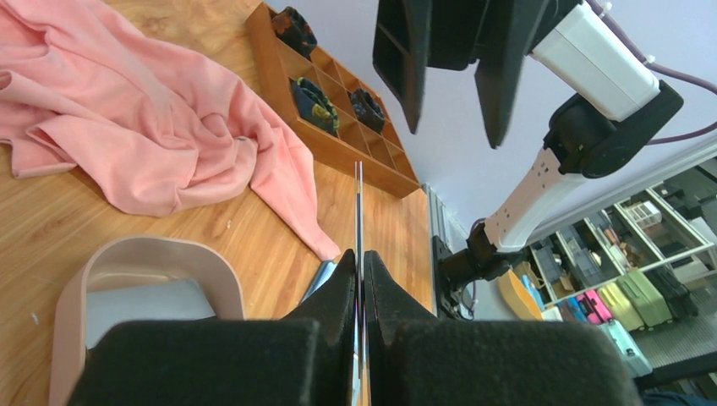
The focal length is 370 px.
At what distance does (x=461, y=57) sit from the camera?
22.5 cm

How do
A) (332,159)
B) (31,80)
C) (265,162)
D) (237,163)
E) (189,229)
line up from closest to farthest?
(31,80), (189,229), (237,163), (265,162), (332,159)

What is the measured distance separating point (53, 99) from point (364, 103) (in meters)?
0.474

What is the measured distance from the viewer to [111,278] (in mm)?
235

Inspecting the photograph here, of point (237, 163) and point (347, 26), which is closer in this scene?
point (237, 163)

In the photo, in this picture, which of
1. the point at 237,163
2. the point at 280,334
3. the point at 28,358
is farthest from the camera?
the point at 237,163

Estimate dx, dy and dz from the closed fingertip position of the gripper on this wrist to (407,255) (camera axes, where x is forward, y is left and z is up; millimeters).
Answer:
(493, -76, -66)

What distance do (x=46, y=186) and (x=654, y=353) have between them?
16.184 feet

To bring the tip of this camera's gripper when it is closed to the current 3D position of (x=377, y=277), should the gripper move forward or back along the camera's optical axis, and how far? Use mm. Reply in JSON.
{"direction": "back", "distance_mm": 43}

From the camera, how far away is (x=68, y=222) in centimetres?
23.9

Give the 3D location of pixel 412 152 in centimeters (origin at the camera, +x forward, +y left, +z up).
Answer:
(92.8, -12.0, 13.7)

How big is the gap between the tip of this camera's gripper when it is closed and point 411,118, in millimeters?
70

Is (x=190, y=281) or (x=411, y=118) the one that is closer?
(x=411, y=118)

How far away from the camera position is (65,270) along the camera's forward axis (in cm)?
22.5

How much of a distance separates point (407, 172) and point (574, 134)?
348 millimetres

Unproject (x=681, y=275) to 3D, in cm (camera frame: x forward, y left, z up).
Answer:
(384.3, -336.9, -72.9)

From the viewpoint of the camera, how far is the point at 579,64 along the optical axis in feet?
1.151

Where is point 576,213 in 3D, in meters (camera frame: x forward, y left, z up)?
(0.932, -0.543, -0.017)

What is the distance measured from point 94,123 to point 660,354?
493.2cm

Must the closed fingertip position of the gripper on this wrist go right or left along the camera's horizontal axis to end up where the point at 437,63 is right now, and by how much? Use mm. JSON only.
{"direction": "right", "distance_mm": 46}

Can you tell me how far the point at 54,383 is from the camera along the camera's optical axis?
0.185m

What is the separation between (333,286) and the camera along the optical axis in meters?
0.099

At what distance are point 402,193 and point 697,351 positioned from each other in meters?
4.477

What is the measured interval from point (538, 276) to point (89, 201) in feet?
16.202

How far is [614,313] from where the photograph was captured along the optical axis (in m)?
3.764

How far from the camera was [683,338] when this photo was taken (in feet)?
11.945

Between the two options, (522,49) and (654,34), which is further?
(654,34)
